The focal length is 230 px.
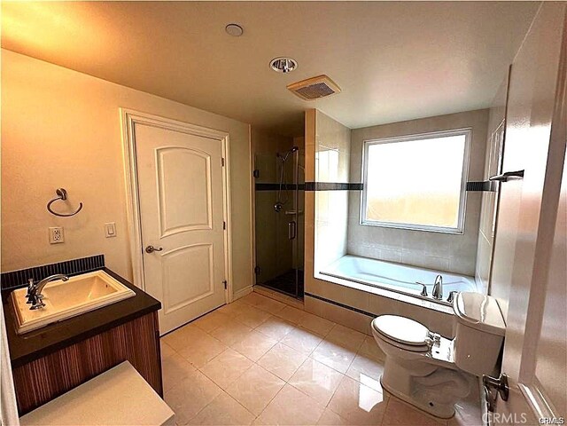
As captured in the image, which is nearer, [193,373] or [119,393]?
[119,393]

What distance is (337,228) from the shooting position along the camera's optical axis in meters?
3.02

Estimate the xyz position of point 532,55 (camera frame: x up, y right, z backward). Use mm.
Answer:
(704, 1117, -1048)

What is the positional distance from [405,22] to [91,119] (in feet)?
6.71

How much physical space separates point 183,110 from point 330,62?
144cm

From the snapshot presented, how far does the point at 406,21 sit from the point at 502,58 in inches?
30.8

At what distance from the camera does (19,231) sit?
142 centimetres

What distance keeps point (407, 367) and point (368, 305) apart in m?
0.70

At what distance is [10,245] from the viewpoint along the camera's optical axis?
4.58 ft

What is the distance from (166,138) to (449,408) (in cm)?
289

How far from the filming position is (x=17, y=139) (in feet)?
4.59

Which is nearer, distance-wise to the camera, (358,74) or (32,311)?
(32,311)

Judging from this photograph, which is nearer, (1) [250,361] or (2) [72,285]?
(2) [72,285]

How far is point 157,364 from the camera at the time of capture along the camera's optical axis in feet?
4.40

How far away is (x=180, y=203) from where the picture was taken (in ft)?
7.42

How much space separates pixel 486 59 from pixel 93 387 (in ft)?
8.80

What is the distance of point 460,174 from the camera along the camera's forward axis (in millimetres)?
2482

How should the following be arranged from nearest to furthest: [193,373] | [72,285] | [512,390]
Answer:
[512,390] → [72,285] → [193,373]

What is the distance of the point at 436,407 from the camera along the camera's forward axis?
148cm

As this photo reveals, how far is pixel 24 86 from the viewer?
140 centimetres

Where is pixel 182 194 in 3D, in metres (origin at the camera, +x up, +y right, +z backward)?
(0.18, -0.98, -2.27)

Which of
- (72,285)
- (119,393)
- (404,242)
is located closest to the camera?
(119,393)

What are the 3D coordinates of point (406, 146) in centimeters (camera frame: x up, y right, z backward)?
(79, 146, -279)
